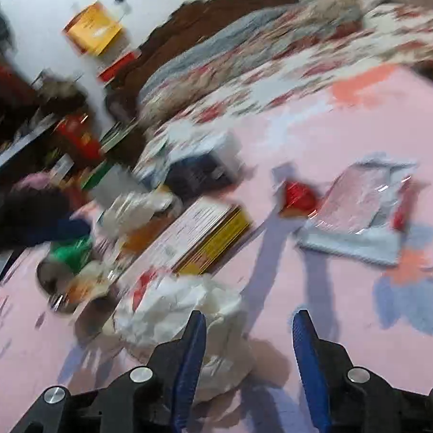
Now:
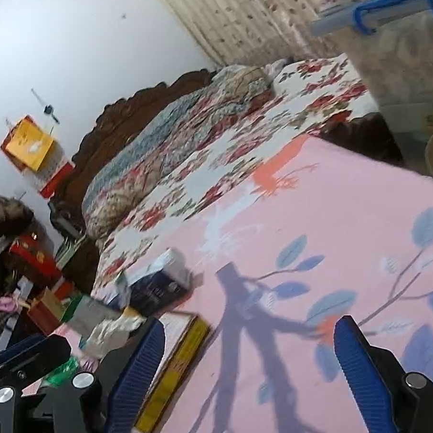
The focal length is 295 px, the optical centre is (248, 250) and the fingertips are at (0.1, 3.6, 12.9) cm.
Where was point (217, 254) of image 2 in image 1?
[277, 151]
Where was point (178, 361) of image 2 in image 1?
[203, 253]
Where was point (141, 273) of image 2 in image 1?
[186, 152]
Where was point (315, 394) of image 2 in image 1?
[363, 337]
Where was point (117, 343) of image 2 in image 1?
[137, 220]
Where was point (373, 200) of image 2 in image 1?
out of view
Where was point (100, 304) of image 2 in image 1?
[131, 179]
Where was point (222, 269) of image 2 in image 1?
[280, 166]
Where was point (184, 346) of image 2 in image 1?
[215, 238]
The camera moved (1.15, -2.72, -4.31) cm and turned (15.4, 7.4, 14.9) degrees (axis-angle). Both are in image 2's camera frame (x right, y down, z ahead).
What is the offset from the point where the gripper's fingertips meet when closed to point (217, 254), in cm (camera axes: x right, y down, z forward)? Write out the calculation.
Same point in image 1: (277, 151)
Lens distortion: too large to triangulate
Depth ≈ 38.4 cm
Right of the camera = (x - centre x) * depth / focal length = (217 - 248) * 38.4 / 295 = -4.0 cm
Down from the camera = (y - centre y) * depth / focal length = (254 - 250) * 38.4 / 295 = 0.5 cm
Offset = (right, down, depth) - fingertips = (-4.0, 0.5, 38.4) - (0.1, 3.6, 12.9) = (-4.1, -3.1, 25.5) cm
Is that point where the fingertips would close? no
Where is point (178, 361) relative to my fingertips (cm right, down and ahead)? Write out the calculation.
Same point in image 1: (203, 253)
Lens distortion: too large to triangulate
Depth ≈ 24.3 cm
Right of the camera ≈ -6.2 cm
Down from the camera ≈ 9.8 cm
Offset = (right, down, depth) - fingertips = (-6.2, 9.8, 24.3) - (0.1, 3.6, 12.9) = (-6.3, 6.2, 11.4) cm
Is that point where the fingertips would close? no
